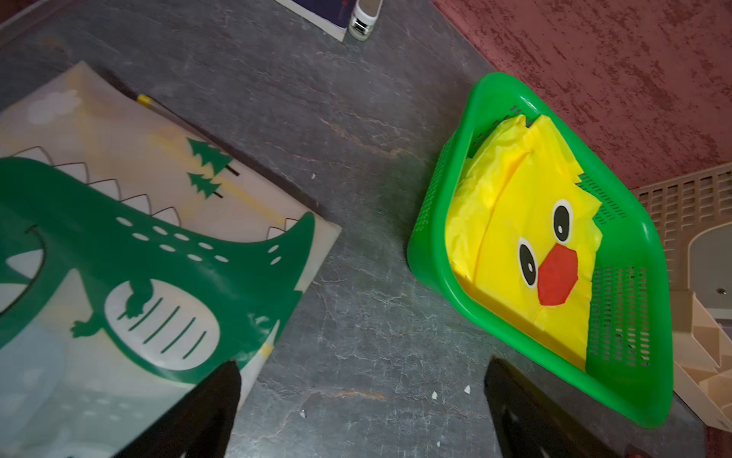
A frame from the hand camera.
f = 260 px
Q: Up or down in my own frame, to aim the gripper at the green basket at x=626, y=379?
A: down
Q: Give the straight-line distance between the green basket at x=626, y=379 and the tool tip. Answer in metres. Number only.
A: 0.43
